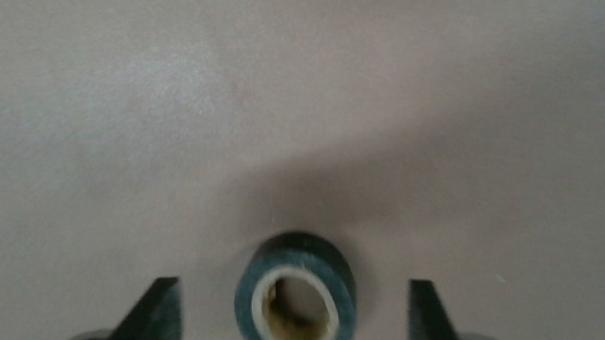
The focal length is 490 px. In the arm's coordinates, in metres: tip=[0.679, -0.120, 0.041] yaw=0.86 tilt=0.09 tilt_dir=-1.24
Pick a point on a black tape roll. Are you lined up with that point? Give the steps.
Black tape roll: pixel (296, 301)
Spot straight below the gripper: (300, 283)
Error right in the picture ≈ -0.004 m
Error up in the picture ≈ -0.018 m
Picture right, in the arm's axes = (cos(yaw), sin(yaw)) = (cos(0.86), sin(0.86)) = (0.652, 0.758)
Picture up, in the arm's axes = (-sin(yaw), cos(yaw)) = (-0.758, 0.652)
Move = error right × picture right + error up × picture up = -0.004 × (0.652, 0.758) + (-0.018) × (-0.758, 0.652) = (0.011, -0.015) m
Goal = tip + move = (0.679, -0.120) + (0.011, -0.015) = (0.690, -0.135) m
Length of the move = √(0.011² + (-0.015)²) = 0.019 m
Lined up (within 0.02 m)? 0.019 < 0.02, so yes
